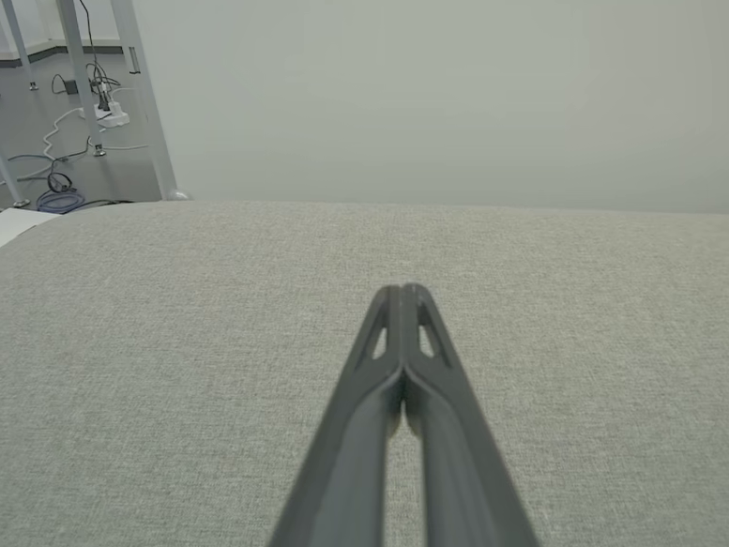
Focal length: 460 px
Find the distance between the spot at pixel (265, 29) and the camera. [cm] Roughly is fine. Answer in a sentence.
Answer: The estimated depth of the spot at pixel (265, 29) from the camera is 58 centimeters.
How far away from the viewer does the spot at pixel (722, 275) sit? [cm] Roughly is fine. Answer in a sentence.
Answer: The spot at pixel (722, 275) is at a depth of 34 centimeters.
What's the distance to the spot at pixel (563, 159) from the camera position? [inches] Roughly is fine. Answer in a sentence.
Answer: The camera is separated from the spot at pixel (563, 159) by 25 inches.
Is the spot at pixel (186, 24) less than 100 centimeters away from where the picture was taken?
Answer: yep
